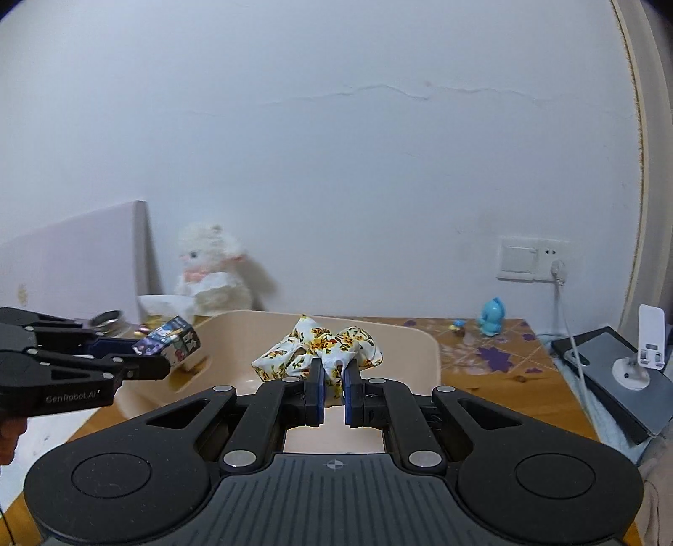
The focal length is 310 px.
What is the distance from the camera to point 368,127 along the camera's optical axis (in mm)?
497

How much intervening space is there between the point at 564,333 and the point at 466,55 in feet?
2.036

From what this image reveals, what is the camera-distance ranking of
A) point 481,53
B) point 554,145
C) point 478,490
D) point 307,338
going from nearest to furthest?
point 478,490 → point 307,338 → point 481,53 → point 554,145

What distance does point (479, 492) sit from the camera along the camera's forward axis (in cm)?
4.4

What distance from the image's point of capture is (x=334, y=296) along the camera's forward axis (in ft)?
2.082

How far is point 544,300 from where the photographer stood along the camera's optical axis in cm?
56.4

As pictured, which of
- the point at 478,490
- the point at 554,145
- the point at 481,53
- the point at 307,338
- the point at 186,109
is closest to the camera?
the point at 478,490

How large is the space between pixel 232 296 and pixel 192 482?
1.772 feet

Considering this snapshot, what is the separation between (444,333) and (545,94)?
515 mm

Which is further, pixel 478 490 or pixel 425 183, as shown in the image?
pixel 425 183

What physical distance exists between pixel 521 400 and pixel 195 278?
57.3 centimetres

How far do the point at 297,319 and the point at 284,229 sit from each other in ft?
0.873

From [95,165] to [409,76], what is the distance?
77.9 centimetres

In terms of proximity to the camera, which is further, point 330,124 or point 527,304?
point 527,304

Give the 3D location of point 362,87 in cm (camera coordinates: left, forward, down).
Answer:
(-4.2, 46.8, -36.8)

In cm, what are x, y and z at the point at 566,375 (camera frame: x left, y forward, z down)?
(-42.0, 45.3, 14.9)

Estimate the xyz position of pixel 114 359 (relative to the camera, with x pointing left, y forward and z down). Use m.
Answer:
(0.150, 0.167, 0.043)

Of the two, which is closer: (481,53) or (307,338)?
(307,338)

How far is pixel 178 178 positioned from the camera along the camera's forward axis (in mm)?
579

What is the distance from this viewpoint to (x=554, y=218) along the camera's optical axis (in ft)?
1.635

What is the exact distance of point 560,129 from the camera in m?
0.427

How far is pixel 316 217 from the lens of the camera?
0.575m

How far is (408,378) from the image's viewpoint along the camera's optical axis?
35.5 centimetres
